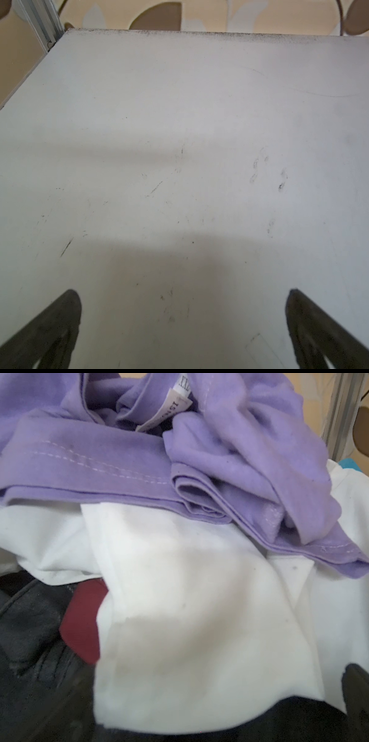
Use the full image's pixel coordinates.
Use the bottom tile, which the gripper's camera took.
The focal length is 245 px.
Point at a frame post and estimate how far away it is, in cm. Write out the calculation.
Pixel: (345, 401)
Edge pixels: (333, 386), (361, 394)
Size in pixels = √((361 − 333)² + (394 − 386)²) = 29 px
Physical size ≈ 4.7 cm
Depth = focal length × physical size ÷ size in pixels = 245 × 4.7 ÷ 29 = 39.7 cm
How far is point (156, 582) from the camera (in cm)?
11.2
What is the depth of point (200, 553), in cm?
13.1
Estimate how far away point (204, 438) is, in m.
0.136
